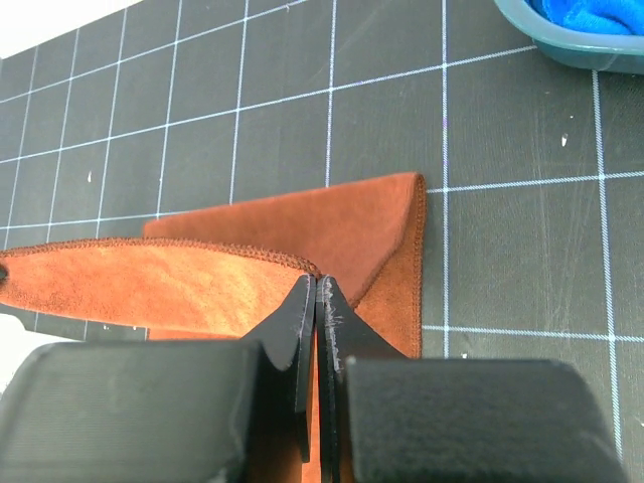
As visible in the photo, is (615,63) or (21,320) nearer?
(615,63)

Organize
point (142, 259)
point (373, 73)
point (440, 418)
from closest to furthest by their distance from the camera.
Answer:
point (440, 418) < point (142, 259) < point (373, 73)

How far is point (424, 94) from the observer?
0.333 metres

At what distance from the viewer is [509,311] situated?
281 mm

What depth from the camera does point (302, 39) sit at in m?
0.398

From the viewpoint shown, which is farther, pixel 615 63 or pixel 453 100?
pixel 453 100

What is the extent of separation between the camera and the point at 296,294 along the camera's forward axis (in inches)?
4.80

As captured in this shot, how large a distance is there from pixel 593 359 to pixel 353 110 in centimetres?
26.9

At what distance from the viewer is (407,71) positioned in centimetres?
34.3

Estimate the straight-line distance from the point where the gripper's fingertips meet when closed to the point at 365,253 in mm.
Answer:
169

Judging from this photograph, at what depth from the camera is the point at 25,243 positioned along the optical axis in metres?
0.558

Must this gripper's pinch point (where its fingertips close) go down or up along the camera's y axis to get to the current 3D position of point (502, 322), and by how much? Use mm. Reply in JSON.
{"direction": "down", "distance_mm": 41}

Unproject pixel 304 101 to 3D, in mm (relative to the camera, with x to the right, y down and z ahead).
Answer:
(-19, -137, 385)

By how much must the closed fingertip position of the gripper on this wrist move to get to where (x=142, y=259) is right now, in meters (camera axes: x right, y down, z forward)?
(-0.101, -0.008, 0.076)

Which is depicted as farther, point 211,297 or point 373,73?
point 373,73

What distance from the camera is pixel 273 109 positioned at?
1.314 feet

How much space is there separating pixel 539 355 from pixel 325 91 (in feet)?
0.943

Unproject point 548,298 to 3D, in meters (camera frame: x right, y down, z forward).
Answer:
(0.156, 0.040, 0.272)

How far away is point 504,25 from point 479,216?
15.7 cm

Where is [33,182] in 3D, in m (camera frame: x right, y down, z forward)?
(-0.426, -0.086, 0.572)

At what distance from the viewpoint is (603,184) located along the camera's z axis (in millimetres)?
267

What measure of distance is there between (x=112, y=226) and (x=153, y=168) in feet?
0.300

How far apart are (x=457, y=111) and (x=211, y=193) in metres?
0.255

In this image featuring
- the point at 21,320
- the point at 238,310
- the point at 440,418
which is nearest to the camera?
the point at 440,418

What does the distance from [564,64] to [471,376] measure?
13.26 inches

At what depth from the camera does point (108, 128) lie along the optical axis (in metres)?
0.515

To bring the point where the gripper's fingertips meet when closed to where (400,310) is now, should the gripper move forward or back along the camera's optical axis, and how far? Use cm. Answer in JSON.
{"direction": "forward", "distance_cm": 15.9}
